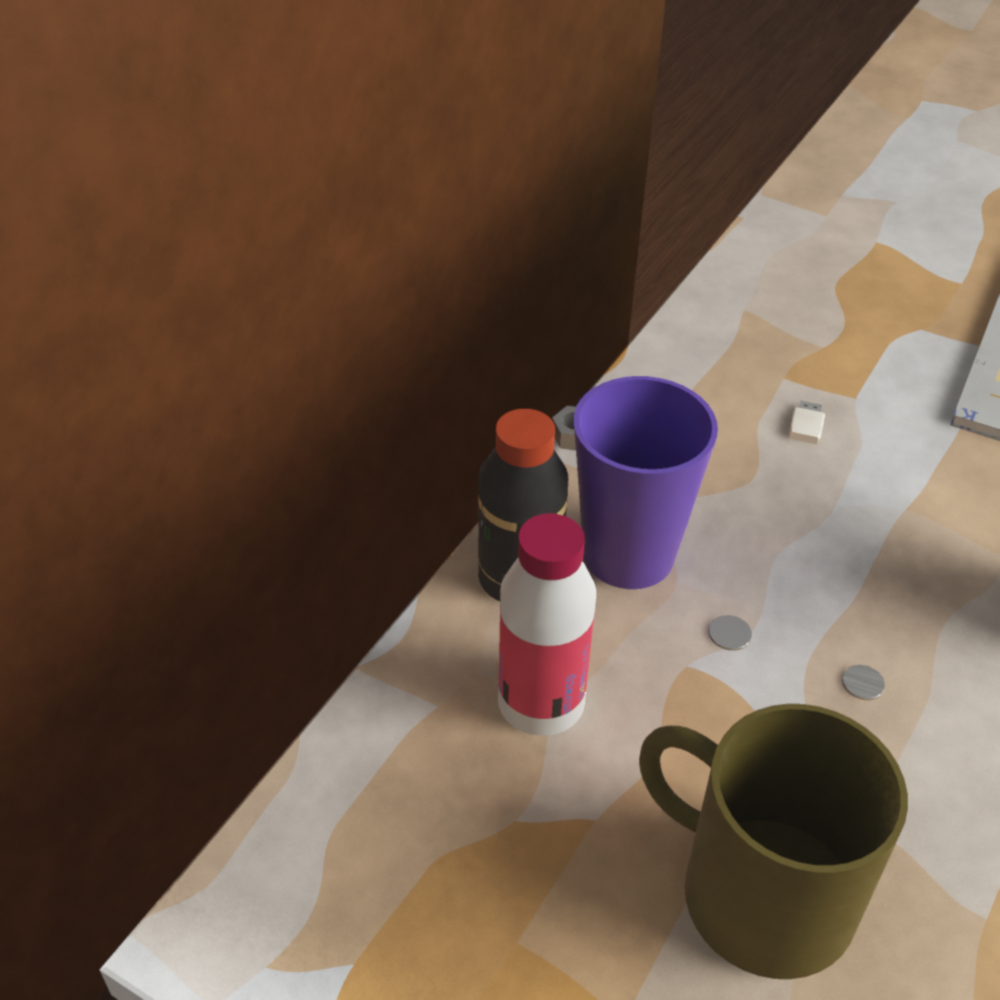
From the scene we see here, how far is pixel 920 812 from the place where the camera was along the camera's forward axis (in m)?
0.65

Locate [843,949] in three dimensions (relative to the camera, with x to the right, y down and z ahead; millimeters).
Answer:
(154, 201, 591)

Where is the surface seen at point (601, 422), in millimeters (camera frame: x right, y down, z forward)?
(56, -43, 725)

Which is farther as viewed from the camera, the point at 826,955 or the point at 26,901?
the point at 26,901

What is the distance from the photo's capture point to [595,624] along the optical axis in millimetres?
729

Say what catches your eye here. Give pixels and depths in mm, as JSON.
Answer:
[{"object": "cup", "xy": [636, 500], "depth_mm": 683}, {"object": "bottle", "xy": [546, 628], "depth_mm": 615}]

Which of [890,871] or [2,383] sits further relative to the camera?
[2,383]

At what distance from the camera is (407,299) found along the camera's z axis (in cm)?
124.5

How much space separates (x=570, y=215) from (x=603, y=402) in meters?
0.84

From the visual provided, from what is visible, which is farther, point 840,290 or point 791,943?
point 840,290

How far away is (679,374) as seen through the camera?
878 millimetres

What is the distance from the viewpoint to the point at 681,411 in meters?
0.72

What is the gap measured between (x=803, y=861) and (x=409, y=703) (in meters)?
0.21

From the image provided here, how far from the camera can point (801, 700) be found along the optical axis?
2.283 ft

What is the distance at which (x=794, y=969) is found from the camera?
1.911ft

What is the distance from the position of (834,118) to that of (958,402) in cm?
36.9

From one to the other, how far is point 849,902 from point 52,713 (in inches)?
26.30

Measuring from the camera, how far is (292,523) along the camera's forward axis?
1218mm
